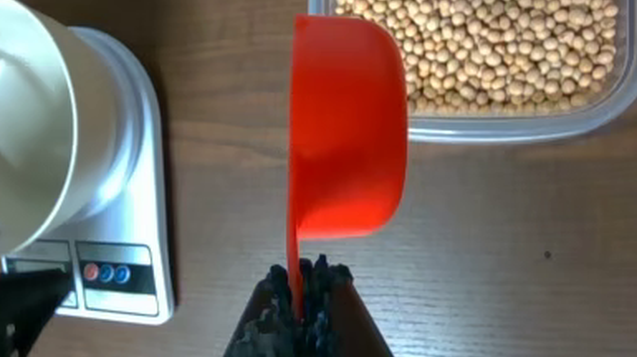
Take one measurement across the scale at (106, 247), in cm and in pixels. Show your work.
Actual size ~ 19.6 cm
Edges: (78, 316), (148, 77)
Size in the image = sqrt((148 - 78)**2 + (316 - 77)**2) = 249 px
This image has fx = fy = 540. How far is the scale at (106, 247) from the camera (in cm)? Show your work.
Depth = focal length * actual size / size in the image = 540 * 19.6 / 249 = 42.5 cm
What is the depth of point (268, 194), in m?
0.373
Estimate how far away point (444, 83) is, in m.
0.282
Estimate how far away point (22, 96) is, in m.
0.399
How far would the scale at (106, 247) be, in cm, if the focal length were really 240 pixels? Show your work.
Depth = focal length * actual size / size in the image = 240 * 19.6 / 249 = 18.9 cm
